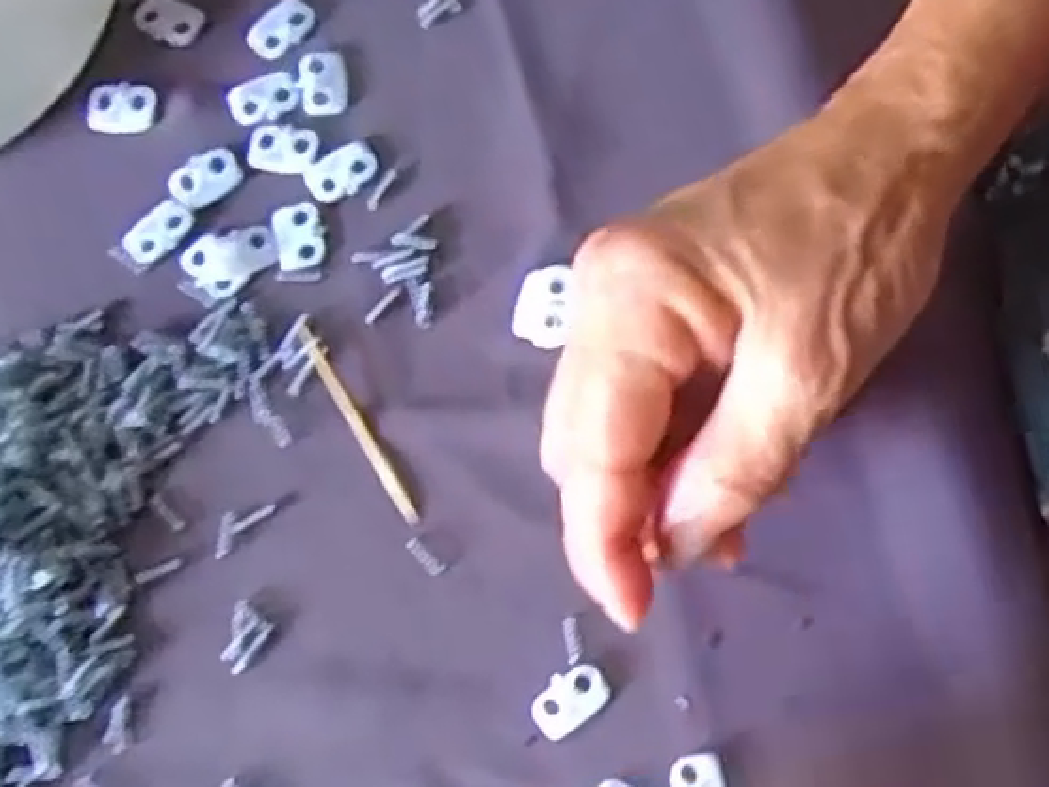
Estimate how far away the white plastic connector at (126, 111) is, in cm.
33.0
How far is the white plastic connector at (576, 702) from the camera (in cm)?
29.9
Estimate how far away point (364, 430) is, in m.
0.310
